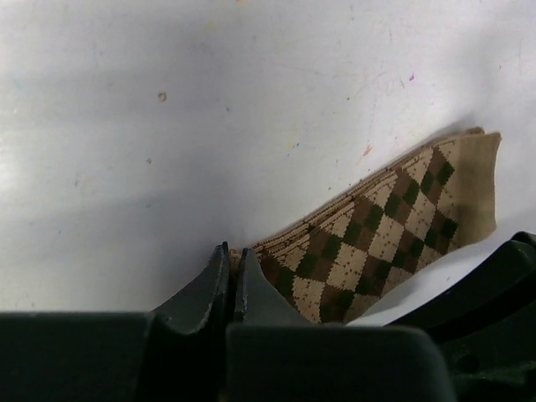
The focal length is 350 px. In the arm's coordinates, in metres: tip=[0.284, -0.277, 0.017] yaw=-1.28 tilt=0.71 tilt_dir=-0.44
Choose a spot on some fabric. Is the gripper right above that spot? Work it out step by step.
Fabric: at (427, 206)
Spot straight below the gripper: (230, 247)
Offset right in the image ≈ 0.125 m
Offset up in the image ≈ 0.001 m
Image right, in the arm's axes = (cos(yaw), sin(yaw)) = (cos(-1.28), sin(-1.28)) = (0.287, -0.958)
Image up, in the arm's axes = (-sin(yaw), cos(yaw)) = (0.958, 0.287)
Move = offset right × image right + offset up × image up = 0.125 × (0.287, -0.958) + 0.001 × (0.958, 0.287) = (0.037, -0.119) m
Target = tip + move = (0.284, -0.277) + (0.037, -0.119) = (0.321, -0.396) m
Distance to move = √(0.037² + (-0.119)²) = 0.125 m
Lined up (within 0.02 m)? 0.125 ≥ 0.02, so no
